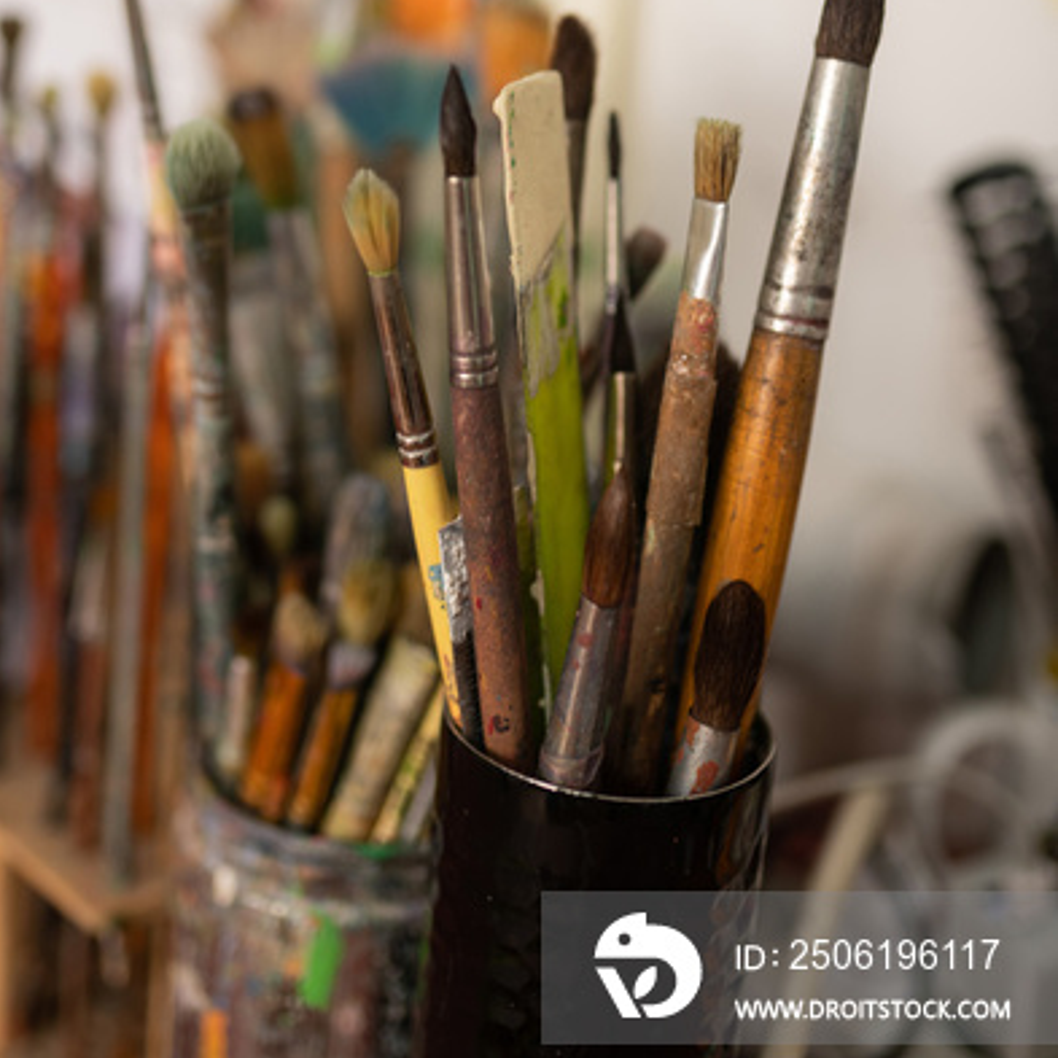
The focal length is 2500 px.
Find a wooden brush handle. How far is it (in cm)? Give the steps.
Pixel: (666, 547)
Opposite edges: (633, 784), (703, 300)
Apparent size = sqrt((703 - 633)^2 + (784 - 300)^2) = 489 px
Real size: about 10.9 cm
Depth = focal length * real size / apparent size = 2500 * 10.9 / 489 = 55.7 cm
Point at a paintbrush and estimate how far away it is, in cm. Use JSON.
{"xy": [792, 297], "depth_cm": 54.2}
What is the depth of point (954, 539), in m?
0.81
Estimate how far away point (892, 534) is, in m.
0.82
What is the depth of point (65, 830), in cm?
78.1
